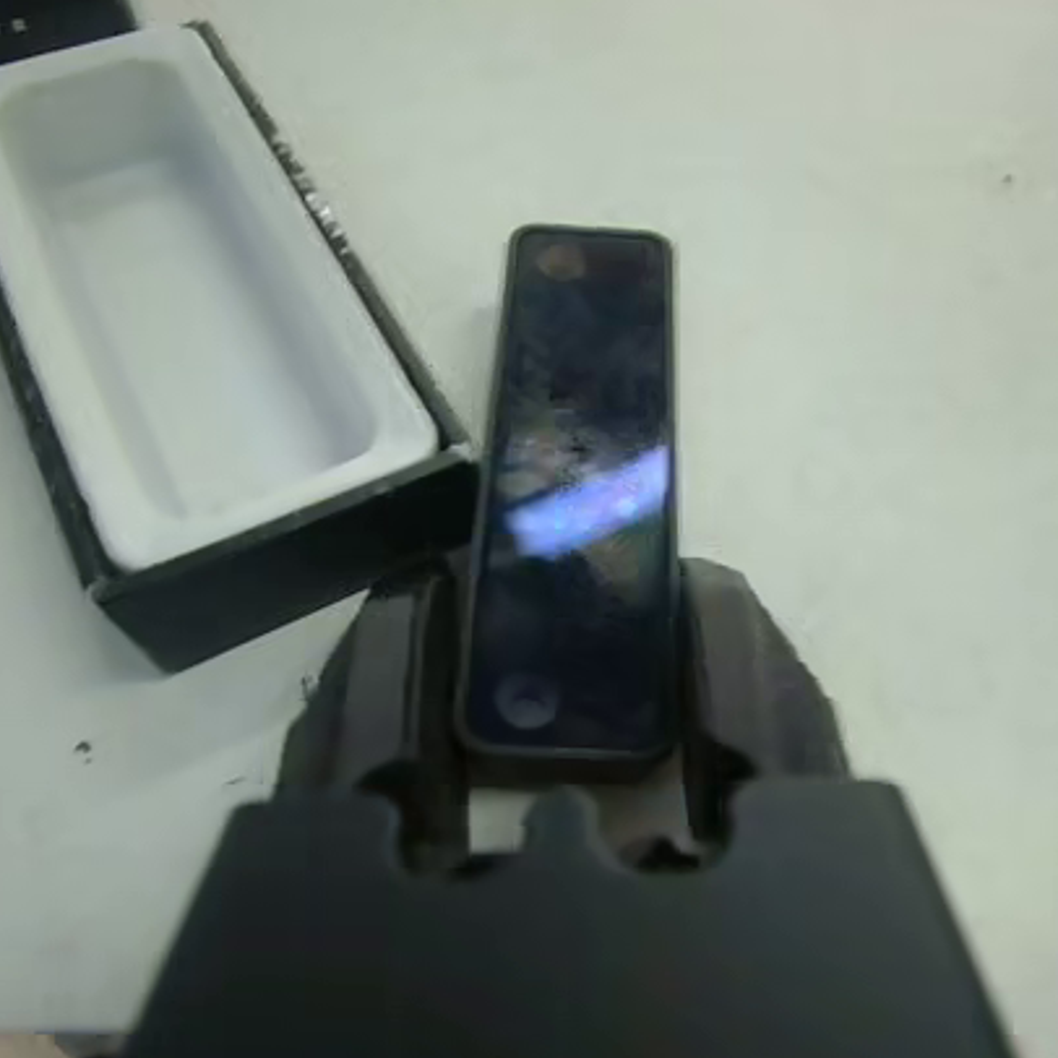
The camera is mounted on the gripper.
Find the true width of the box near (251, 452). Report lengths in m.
Close to 0.049 metres.
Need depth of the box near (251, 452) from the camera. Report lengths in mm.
It's about 119 millimetres away.
